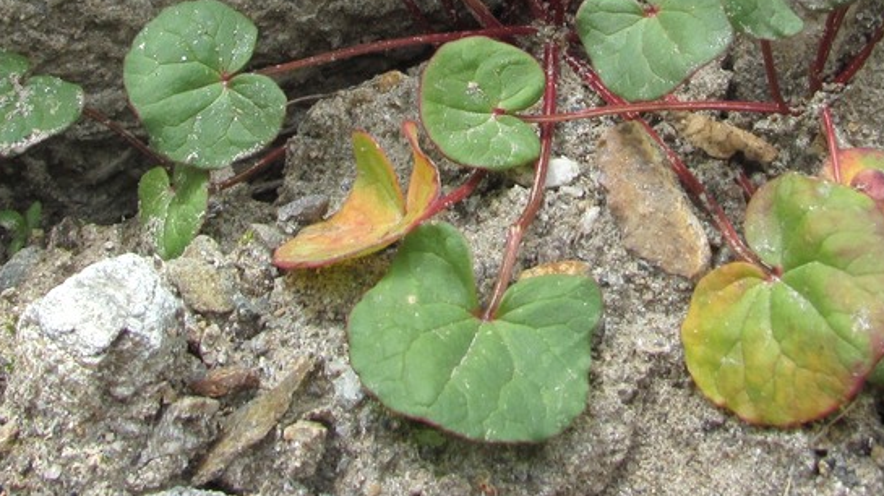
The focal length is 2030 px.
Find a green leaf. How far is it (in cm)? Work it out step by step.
Position in the image: (474, 350)
Edge pixels: (354, 310), (587, 376)
Apparent span = sqrt((587 - 354)**2 + (376 - 310)**2) = 242 px
True span ~ 2.8 cm
Distance = focal length * true span / apparent span = 2030 * 2.8 / 242 = 23.5 cm
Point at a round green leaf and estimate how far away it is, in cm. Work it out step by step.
Position in the image: (800, 303)
Edge pixels: (730, 410), (870, 198)
Apparent span = sqrt((870 - 730)**2 + (410 - 198)**2) = 254 px
True span ~ 2.9 cm
Distance = focal length * true span / apparent span = 2030 * 2.9 / 254 = 23.2 cm
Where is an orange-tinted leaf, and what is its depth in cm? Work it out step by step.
Position in the image: (367, 209)
Edge pixels: (278, 266), (430, 161)
Apparent span = sqrt((430 - 278)**2 + (266 - 161)**2) = 185 px
True span ~ 2.3 cm
Distance = focal length * true span / apparent span = 2030 * 2.3 / 185 = 25.2 cm
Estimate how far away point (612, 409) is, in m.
0.237
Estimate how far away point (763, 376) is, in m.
0.232
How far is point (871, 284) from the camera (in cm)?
22.8
